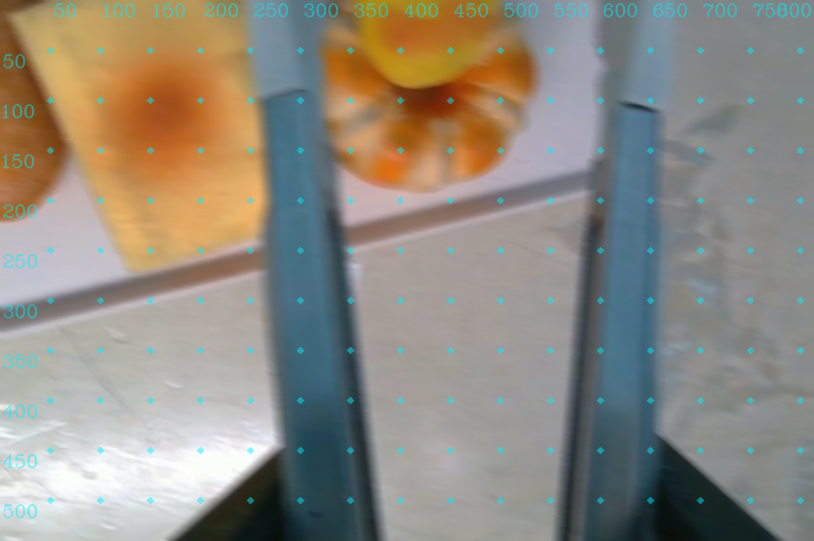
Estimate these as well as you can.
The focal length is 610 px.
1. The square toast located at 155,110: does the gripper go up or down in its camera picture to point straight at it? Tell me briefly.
Head up to aim at the square toast located at 155,110.
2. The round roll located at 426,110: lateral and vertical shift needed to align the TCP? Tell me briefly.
Move 0.018m left and 0.015m up.
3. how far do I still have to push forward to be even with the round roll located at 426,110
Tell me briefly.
About 0.154m, forward only.
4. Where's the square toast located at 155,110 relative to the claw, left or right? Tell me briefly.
Going by the photo, left.
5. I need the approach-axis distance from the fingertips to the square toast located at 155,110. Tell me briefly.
0.122m or so.
